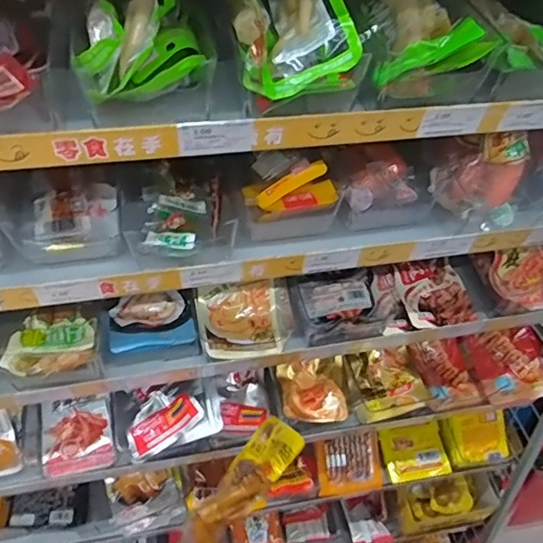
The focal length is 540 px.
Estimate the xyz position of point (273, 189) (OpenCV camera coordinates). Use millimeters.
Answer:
(2, -73, 477)

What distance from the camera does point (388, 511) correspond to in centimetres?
87.7

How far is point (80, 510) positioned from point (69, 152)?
21.07 inches

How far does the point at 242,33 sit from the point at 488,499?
2.726 ft

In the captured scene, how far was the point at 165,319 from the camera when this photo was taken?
560 mm

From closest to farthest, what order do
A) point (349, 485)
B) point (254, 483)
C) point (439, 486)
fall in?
point (254, 483) < point (349, 485) < point (439, 486)

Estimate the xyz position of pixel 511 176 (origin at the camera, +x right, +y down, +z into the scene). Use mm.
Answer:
(224, -88, 498)

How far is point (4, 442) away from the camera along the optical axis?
1.986 feet

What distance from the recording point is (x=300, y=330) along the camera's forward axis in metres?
0.57

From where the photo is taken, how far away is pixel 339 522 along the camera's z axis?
0.87 metres

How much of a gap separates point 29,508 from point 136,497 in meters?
0.14

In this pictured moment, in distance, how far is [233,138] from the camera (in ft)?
1.30

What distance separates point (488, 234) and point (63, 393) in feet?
1.42

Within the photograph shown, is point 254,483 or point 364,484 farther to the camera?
point 364,484

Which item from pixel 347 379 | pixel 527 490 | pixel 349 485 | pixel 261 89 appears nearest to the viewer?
pixel 261 89

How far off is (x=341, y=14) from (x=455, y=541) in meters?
1.01

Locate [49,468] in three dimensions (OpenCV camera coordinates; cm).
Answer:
(-25.1, 22.3, 60.6)

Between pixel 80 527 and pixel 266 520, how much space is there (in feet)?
0.97

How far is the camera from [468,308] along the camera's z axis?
616mm

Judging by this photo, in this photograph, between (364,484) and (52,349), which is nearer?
(52,349)

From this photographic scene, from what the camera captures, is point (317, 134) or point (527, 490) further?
point (527, 490)

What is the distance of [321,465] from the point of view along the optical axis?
0.76 metres

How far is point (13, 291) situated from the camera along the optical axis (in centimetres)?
43.9
